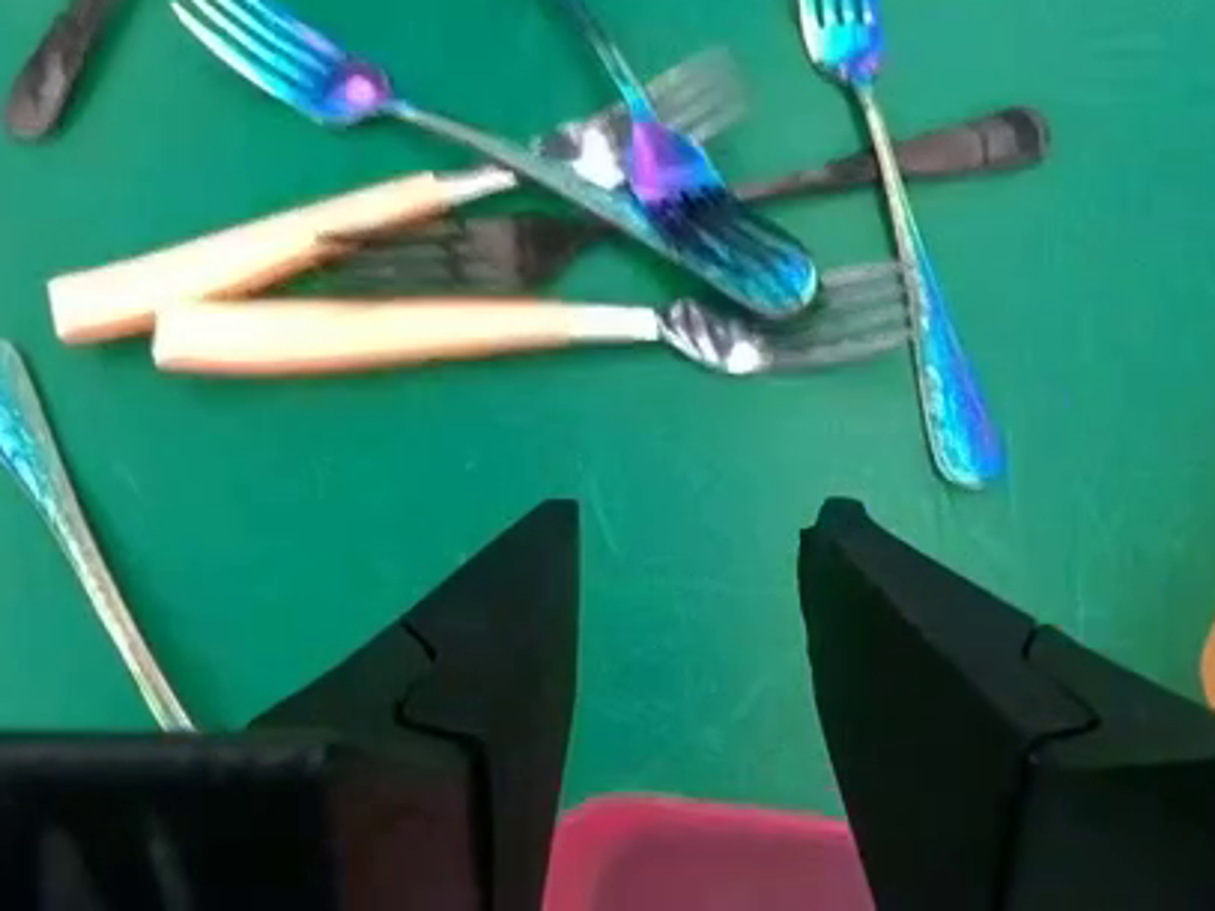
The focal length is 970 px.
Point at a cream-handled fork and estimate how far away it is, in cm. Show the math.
Location: (270, 339)
Edges: (153, 357), (904, 314)
Span in pixels = sqrt((904 - 153)**2 + (357 - 314)**2) = 752 px
Physical span ~ 20.0 cm
Depth = focal length * physical span / span in pixels = 970 * 20.0 / 752 = 25.8 cm
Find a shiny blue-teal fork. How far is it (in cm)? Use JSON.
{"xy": [840, 25], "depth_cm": 29.4}
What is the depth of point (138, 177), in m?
0.29
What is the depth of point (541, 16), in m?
0.30
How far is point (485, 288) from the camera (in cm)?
26.7
